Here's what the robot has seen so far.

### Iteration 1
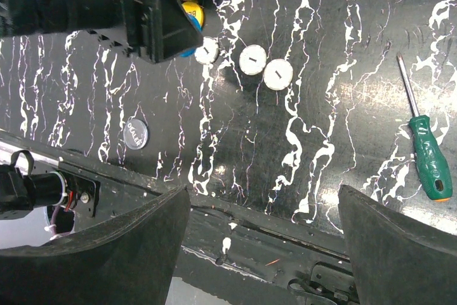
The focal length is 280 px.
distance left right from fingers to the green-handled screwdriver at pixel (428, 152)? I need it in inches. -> 6.5 to the right

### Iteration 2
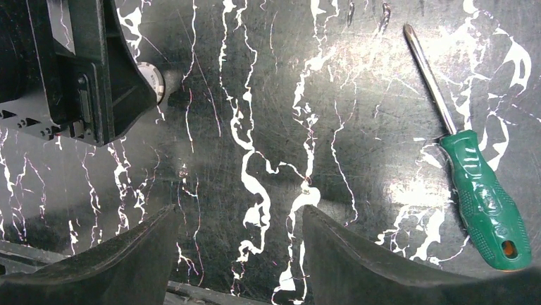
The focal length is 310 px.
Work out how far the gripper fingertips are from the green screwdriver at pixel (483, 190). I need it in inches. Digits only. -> 5.7
